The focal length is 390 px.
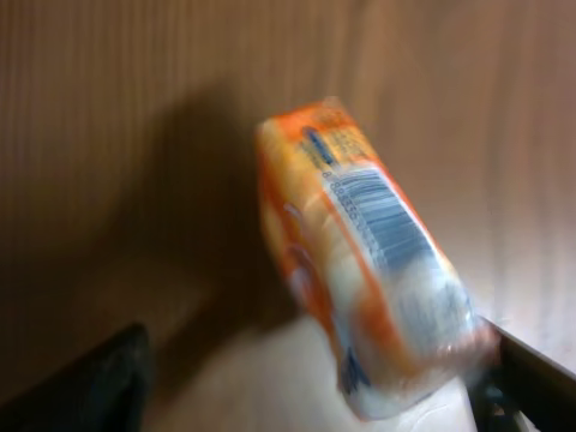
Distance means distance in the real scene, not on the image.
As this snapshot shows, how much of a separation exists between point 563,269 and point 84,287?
0.202m

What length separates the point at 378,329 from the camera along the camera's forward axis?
0.216 feet

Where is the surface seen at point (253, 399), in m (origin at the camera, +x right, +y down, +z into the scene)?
(-0.012, 0.065, 0.138)

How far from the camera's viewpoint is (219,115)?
145mm

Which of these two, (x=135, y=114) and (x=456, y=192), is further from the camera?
(x=456, y=192)

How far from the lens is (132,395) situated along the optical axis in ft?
0.279

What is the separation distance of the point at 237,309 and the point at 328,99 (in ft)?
0.291

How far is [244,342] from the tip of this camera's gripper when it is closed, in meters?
0.048

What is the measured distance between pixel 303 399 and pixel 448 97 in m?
0.140

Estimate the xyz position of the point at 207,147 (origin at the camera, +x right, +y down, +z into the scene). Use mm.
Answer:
(-29, -25, 143)

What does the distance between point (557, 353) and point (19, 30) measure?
0.818 ft

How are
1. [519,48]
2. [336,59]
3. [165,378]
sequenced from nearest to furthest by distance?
[165,378], [336,59], [519,48]

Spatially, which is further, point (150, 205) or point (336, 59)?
point (336, 59)

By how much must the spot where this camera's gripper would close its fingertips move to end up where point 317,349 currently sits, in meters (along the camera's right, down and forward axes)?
(0.009, 0.015, 0.050)

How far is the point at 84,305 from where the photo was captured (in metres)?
0.128

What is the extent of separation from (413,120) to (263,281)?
3.66 inches

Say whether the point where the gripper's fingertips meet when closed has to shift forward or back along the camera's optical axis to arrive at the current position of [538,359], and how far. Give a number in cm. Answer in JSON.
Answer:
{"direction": "back", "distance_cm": 2.6}

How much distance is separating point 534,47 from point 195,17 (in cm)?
16.2

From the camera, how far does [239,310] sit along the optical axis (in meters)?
0.140

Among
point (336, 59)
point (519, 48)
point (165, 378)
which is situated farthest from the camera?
point (519, 48)

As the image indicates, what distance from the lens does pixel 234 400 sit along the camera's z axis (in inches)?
5.35

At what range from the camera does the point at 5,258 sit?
0.124 meters

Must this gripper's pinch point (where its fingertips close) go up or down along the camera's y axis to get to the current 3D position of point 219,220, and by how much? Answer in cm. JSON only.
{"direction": "up", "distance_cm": 3.3}

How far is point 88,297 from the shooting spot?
12.8 cm

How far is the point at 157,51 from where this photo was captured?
0.465 feet

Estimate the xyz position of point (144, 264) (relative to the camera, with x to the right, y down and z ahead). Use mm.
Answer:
(-48, 16, 133)
